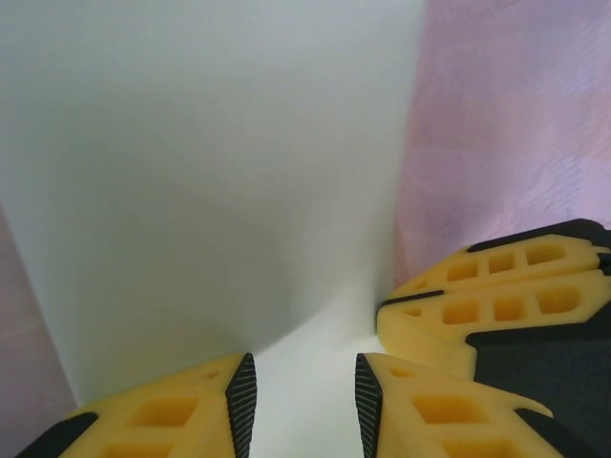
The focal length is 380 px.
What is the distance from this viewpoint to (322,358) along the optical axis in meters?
0.113

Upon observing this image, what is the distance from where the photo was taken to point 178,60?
0.068 m

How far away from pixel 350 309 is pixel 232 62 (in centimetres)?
7.8

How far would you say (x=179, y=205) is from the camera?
74 millimetres

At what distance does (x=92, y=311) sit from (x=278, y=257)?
0.042 m

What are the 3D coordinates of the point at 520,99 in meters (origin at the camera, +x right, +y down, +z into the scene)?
(0.101, -0.060, 0.171)

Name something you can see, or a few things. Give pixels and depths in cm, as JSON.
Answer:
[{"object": "pale paper", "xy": [210, 172], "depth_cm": 7.7}]

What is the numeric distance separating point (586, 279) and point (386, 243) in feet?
0.175

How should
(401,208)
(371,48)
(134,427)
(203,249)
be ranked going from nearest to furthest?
(134,427) < (203,249) < (371,48) < (401,208)

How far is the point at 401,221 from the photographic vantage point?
12.6cm

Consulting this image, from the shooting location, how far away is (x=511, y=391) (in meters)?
0.090

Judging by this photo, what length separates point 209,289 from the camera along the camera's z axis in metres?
0.082

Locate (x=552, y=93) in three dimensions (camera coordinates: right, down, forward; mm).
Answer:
(133, -73, 196)

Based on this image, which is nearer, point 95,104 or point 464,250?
point 95,104

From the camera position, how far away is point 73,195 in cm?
6.1

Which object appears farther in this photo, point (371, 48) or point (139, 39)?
point (371, 48)

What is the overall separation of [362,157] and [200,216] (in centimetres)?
5.1

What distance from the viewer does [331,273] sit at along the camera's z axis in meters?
0.108
